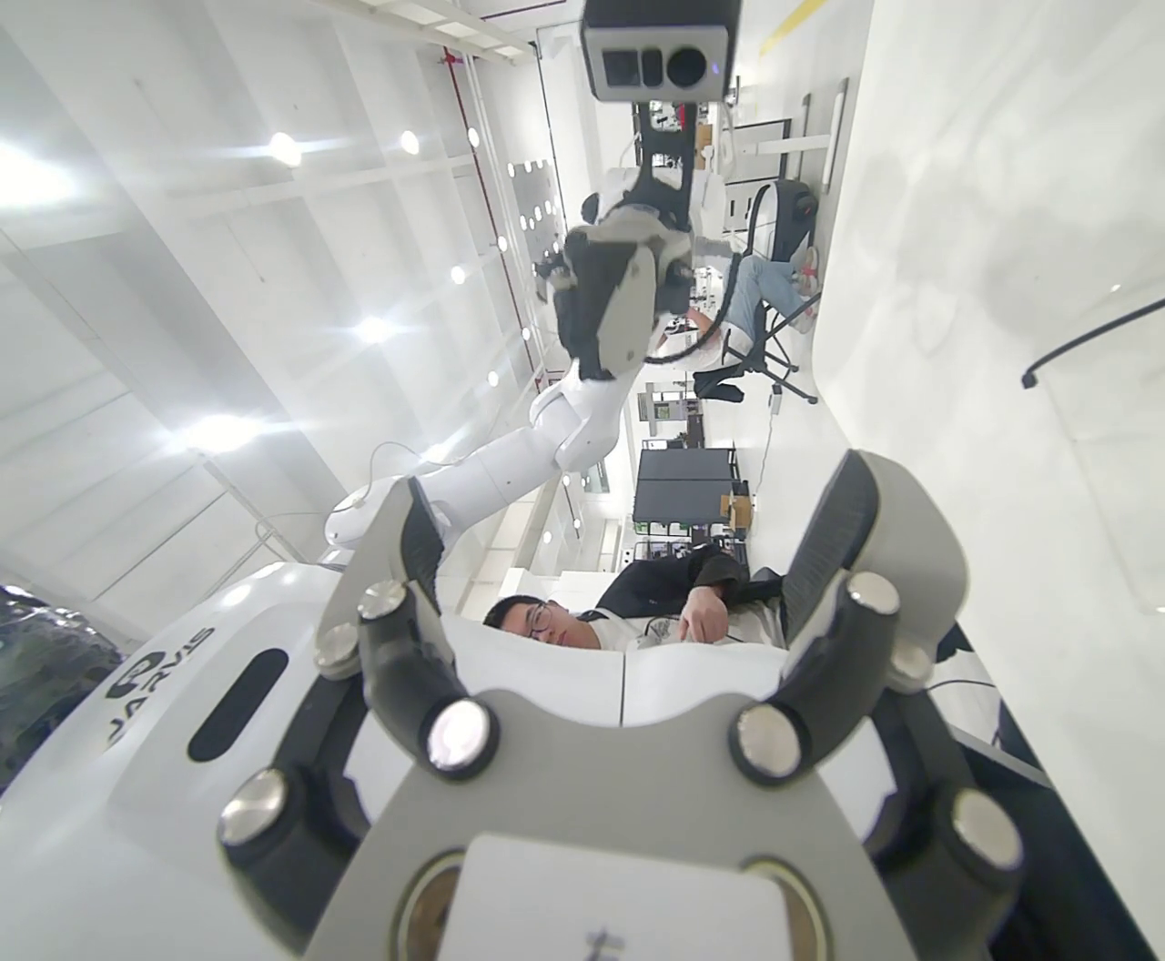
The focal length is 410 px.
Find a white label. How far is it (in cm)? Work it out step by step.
Position in the image: (528, 899)
Edge pixels: (455, 897), (782, 897)
Apparent span = 782 - 455 = 327 px
Actual span ≈ 3.7 cm
Distance = focal length · actual span / apparent span = 410 · 3.7 / 327 = 4.6 cm
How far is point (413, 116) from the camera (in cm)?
487.1
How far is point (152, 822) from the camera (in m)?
0.234
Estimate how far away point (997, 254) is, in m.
0.214
